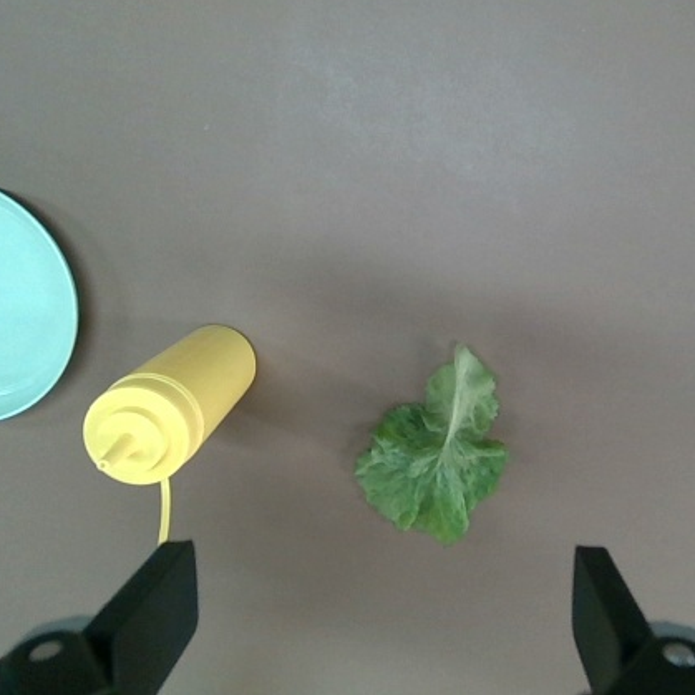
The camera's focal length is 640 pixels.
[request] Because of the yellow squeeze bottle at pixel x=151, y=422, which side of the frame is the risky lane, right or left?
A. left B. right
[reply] A
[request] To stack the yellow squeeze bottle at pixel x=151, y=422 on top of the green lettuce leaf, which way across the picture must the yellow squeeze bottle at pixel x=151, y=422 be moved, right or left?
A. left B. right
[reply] B
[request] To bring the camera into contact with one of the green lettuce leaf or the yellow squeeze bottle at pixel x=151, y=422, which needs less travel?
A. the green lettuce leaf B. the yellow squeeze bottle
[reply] B
